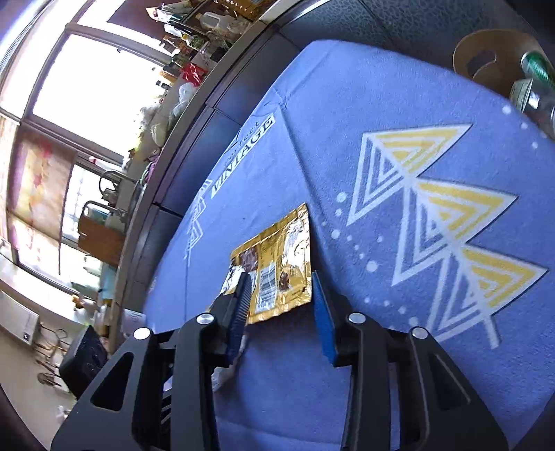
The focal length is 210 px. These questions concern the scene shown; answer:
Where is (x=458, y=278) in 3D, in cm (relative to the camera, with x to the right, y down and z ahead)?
(8.0, 2.3, 6.8)

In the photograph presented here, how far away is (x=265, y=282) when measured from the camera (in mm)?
158

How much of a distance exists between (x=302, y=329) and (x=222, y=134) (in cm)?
67.8

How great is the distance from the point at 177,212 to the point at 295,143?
644 mm

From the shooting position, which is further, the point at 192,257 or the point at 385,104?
the point at 192,257

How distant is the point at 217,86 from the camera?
0.563m

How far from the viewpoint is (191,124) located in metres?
0.595

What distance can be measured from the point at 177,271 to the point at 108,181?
1.177 meters

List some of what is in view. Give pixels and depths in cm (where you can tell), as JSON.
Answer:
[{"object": "green can", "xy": [539, 68]}, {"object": "brown paper bag", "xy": [492, 56]}, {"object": "wrapper", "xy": [277, 267], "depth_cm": 15.4}]

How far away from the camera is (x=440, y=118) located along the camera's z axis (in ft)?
0.289

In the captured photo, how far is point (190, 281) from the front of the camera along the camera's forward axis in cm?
31.3

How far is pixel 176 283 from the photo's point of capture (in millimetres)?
379

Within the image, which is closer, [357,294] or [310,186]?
[357,294]

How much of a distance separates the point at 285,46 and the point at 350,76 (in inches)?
24.74

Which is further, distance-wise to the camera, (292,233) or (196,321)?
(292,233)

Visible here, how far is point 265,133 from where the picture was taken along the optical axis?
0.879ft

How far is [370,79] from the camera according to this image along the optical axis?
0.141 metres

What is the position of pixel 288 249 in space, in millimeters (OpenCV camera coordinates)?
(6, 16, 152)
